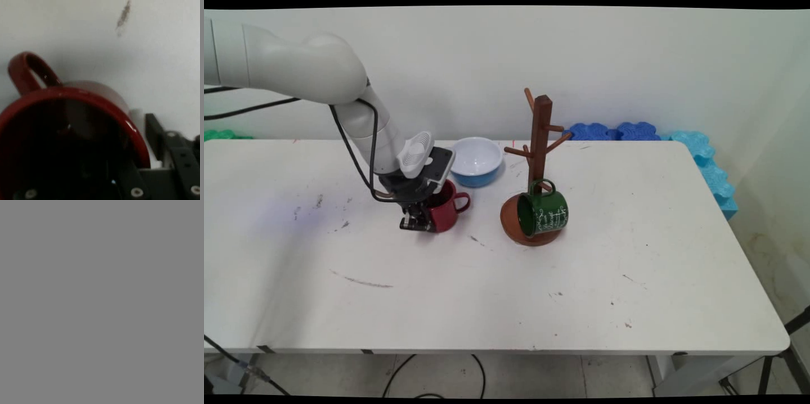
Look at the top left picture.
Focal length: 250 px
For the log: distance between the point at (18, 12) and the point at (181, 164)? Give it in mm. 176 millimeters
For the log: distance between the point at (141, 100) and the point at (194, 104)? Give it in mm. 44 millimeters
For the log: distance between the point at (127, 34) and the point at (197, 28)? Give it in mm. 55 millimeters
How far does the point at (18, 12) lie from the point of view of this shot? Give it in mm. 211 millimeters
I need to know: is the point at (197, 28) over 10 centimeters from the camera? Yes
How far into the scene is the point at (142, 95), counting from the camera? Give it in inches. 8.5 inches
